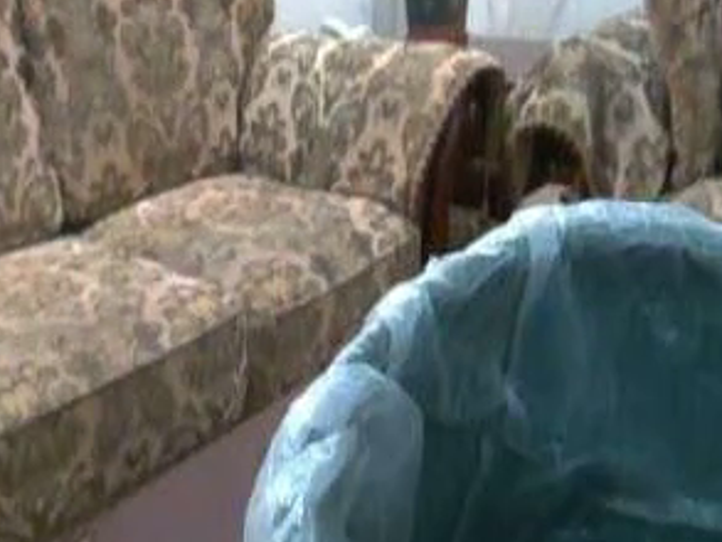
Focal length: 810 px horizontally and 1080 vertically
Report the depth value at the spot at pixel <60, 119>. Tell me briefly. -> Looks like 1.82m.
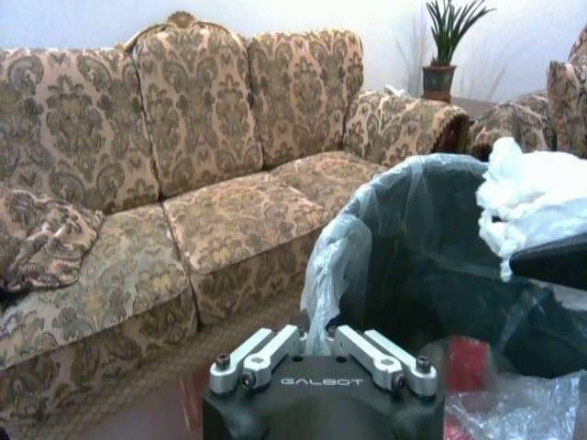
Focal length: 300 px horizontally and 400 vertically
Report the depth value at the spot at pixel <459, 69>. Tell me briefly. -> Looks like 3.06m.
